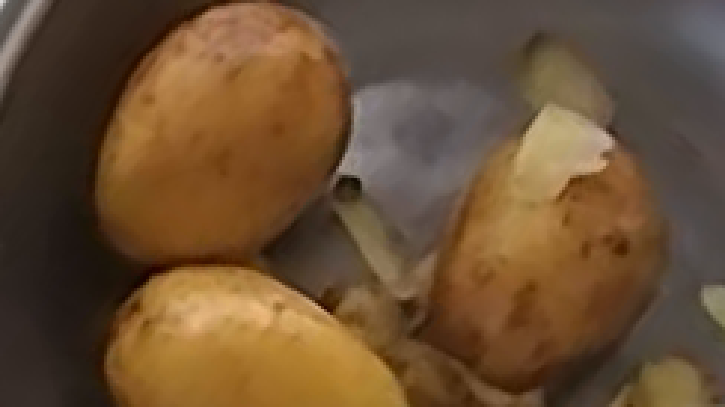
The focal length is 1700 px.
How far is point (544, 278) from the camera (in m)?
0.397
